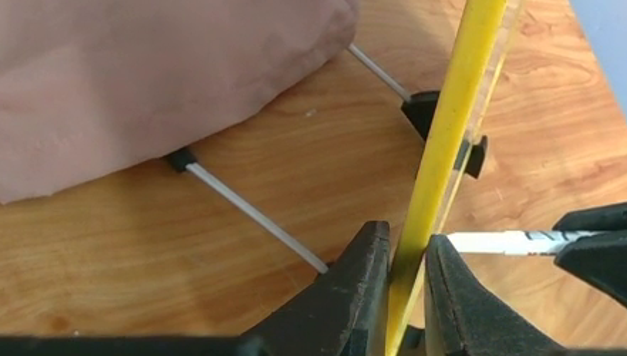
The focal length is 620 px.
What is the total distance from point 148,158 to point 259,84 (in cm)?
7.8

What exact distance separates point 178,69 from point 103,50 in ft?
0.118

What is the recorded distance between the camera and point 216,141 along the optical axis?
31.2cm

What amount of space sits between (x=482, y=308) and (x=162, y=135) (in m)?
0.210

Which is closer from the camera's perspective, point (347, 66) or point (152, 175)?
point (152, 175)

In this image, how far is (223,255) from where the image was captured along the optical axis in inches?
11.39

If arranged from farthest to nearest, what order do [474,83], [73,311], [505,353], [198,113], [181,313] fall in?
[198,113], [181,313], [73,311], [474,83], [505,353]

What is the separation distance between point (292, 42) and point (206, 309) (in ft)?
0.497

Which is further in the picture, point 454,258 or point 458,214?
point 458,214

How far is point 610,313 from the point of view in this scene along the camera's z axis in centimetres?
49.8

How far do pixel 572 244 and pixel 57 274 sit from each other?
0.195 meters

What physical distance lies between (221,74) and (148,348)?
277mm

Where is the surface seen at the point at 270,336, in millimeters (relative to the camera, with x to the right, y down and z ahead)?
(-5, 21, 83)

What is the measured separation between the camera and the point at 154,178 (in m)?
0.283

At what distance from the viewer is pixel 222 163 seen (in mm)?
308

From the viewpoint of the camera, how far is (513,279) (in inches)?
16.78

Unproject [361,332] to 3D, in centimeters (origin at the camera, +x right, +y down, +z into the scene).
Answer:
(0.7, 2.1, 8.6)

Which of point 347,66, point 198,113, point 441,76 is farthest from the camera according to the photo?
point 441,76

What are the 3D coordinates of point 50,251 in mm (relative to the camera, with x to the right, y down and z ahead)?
(-96, 27, 245)

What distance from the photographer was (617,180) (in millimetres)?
617

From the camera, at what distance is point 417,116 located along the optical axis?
40.2cm

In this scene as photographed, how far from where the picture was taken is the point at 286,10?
13.31 inches

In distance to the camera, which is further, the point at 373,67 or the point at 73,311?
the point at 373,67
